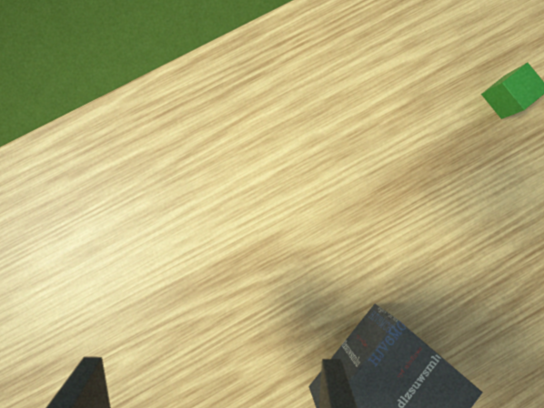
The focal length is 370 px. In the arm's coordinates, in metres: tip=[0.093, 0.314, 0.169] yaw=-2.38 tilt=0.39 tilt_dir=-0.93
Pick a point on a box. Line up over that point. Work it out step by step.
Box: pixel (397, 370)
Spot straight below the gripper: (233, 300)
Offset right in the picture ~ 0.093 m
Offset up in the picture ~ -0.029 m
Picture right, in the arm's axes = (cos(yaw), sin(yaw)) = (cos(-2.38), sin(-2.38)) = (-0.724, -0.690)
Picture up, in the arm's axes = (-sin(yaw), cos(yaw)) = (0.690, -0.724)
Move = offset right * picture right + offset up * picture up = 0.093 * (-0.724, -0.690) + (-0.029) * (0.690, -0.724) = (-0.087, -0.043) m
Target = tip + move = (0.093, 0.314) + (-0.087, -0.043) = (0.006, 0.271) m
Length of the move = sqrt((-0.087)**2 + (-0.043)**2) = 0.097 m
Lined up before the move (within 0.02 m)? 0.097 >= 0.02, so no
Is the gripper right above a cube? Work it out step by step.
Cube: pixel (515, 91)
Spot straight below the gripper: (233, 300)
Offset right in the picture ~ 0.180 m
Offset up in the picture ~ 0.135 m
Picture right, in the arm's axes = (cos(yaw), sin(yaw)) = (cos(-2.38), sin(-2.38)) = (-0.724, -0.690)
Picture up, in the arm's axes = (-sin(yaw), cos(yaw)) = (0.690, -0.724)
Move = offset right * picture right + offset up * picture up = 0.180 * (-0.724, -0.690) + 0.135 * (0.690, -0.724) = (-0.037, -0.222) m
Target = tip + move = (0.093, 0.314) + (-0.037, -0.222) = (0.056, 0.092) m
Length of the move = sqrt((-0.037)**2 + (-0.222)**2) = 0.225 m
Lined up (within 0.02 m)? 0.225 >= 0.02, so no
